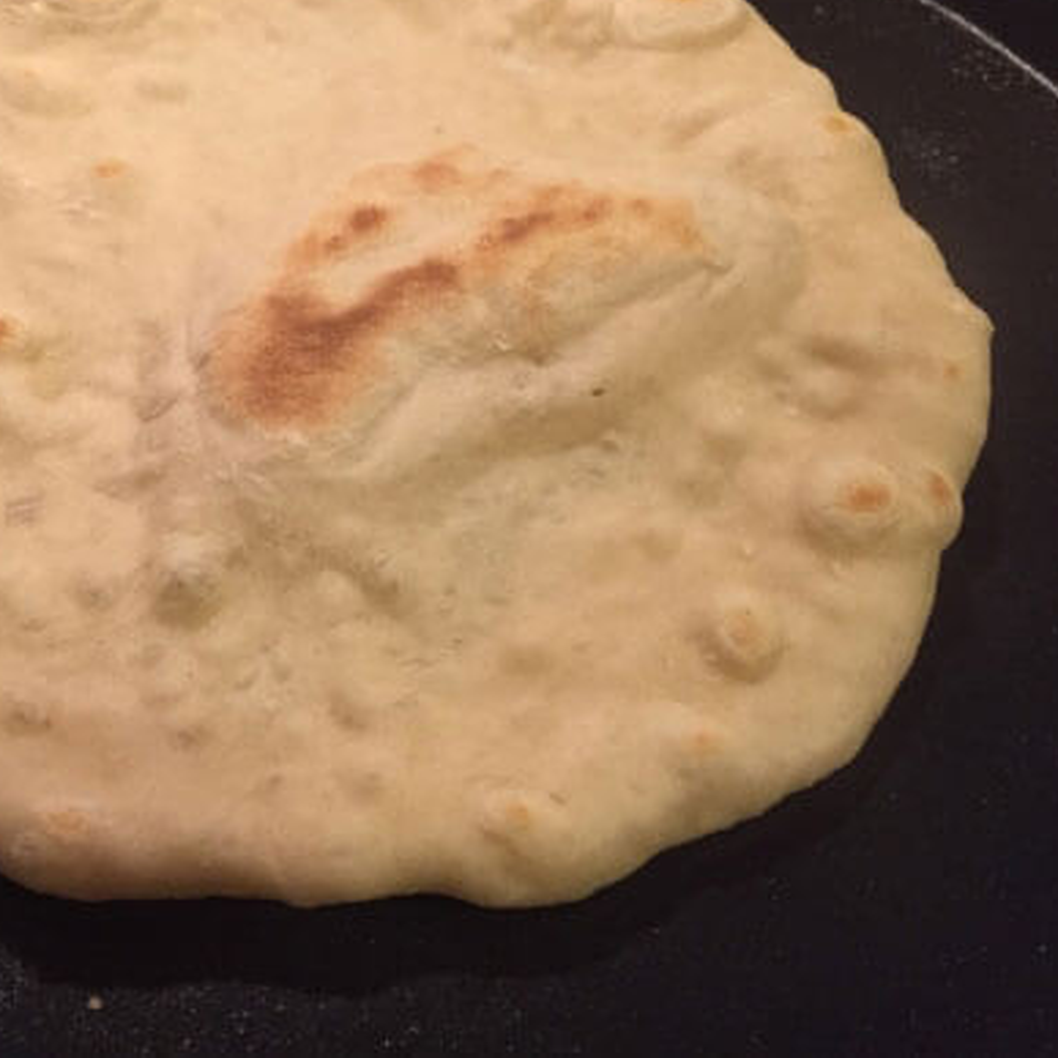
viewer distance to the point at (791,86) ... 42.7 centimeters
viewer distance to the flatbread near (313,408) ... 36.6 centimeters
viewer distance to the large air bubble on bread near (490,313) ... 37.7 centimeters
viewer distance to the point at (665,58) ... 42.9 centimeters
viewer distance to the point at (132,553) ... 36.7 centimeters
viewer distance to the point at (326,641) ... 36.0 centimeters
